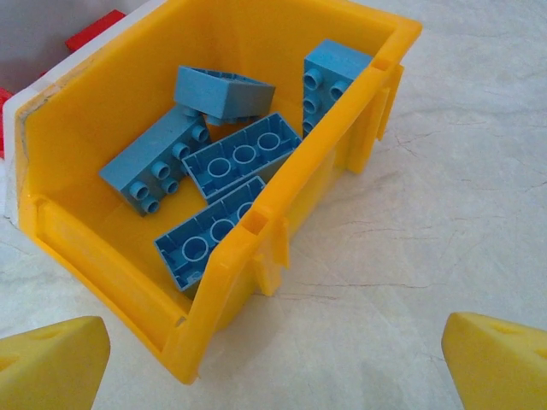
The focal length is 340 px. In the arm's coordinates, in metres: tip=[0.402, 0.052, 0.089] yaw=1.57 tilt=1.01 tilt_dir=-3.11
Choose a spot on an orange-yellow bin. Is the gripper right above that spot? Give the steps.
Orange-yellow bin: pixel (283, 214)
Where the gripper would land: (284, 364)
Error right in the picture ≈ 0.004 m
Error up in the picture ≈ 0.038 m
Picture right, in the arm's axes = (cos(yaw), sin(yaw)) = (cos(1.57), sin(1.57)) = (0.001, 1.000)
Picture up, in the arm's axes = (-sin(yaw), cos(yaw)) = (-1.000, 0.001)
Move = error right · picture right + error up · picture up = 0.004 · (0.001, 1.000) + 0.038 · (-1.000, 0.001) = (-0.038, 0.004) m
Target = tip + move = (0.402, 0.052) + (-0.038, 0.004) = (0.364, 0.056) m
Distance to move = √((-0.038)² + 0.004²) = 0.038 m
Lined up (within 0.02 m)? 0.038 ≥ 0.02, so no
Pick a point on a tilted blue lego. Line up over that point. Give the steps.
Tilted blue lego: pixel (224, 92)
Where the gripper would land: (284, 364)
Error right in the picture ≈ -0.024 m
Error up in the picture ≈ 0.119 m
Picture right, in the arm's axes = (cos(yaw), sin(yaw)) = (cos(1.57), sin(1.57)) = (0.001, 1.000)
Picture up, in the arm's axes = (-sin(yaw), cos(yaw)) = (-1.000, 0.001)
Move = error right · picture right + error up · picture up = -0.024 · (0.001, 1.000) + 0.119 · (-1.000, 0.001) = (-0.119, -0.024) m
Target = tip + move = (0.402, 0.052) + (-0.119, -0.024) = (0.283, 0.028) m
Distance to move = √((-0.119)² + (-0.024)²) = 0.121 m
Lined up to begin with (within 0.02 m)? 0.121 ≥ 0.02, so no
